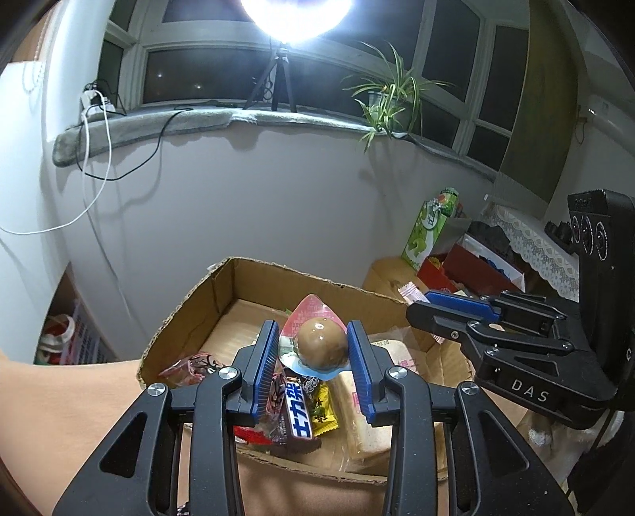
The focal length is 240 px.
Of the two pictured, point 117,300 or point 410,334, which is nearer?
point 410,334

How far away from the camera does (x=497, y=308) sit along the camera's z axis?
13.1 cm

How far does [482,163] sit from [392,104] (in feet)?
5.729

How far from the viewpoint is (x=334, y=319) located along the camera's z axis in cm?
12.8

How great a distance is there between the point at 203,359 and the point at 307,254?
55.7 centimetres

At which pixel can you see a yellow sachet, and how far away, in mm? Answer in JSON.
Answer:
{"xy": [324, 413], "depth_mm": 176}

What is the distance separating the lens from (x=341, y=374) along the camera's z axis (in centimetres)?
18.9

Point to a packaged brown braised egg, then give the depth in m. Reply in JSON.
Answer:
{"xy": [322, 342], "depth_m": 0.108}

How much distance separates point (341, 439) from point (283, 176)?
0.523 meters

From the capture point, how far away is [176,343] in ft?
0.576

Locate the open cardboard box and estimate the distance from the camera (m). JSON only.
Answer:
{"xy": [222, 286], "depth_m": 0.244}

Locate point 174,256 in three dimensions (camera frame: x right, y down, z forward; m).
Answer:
(-0.349, -0.018, 0.542)

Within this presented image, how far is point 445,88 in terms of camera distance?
4.128 ft

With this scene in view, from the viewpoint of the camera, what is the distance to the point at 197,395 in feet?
0.212

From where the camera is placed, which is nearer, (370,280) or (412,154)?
(412,154)

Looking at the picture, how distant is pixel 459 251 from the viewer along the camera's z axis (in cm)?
67.8

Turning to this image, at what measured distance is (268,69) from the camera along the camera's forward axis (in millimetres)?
431

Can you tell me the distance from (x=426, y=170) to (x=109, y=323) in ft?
3.745

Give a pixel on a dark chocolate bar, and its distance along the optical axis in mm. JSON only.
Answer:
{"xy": [299, 413], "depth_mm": 167}

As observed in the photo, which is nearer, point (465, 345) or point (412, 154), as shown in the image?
point (465, 345)

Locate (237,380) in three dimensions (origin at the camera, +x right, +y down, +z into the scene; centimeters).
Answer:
(-2.6, 4.0, 7.4)
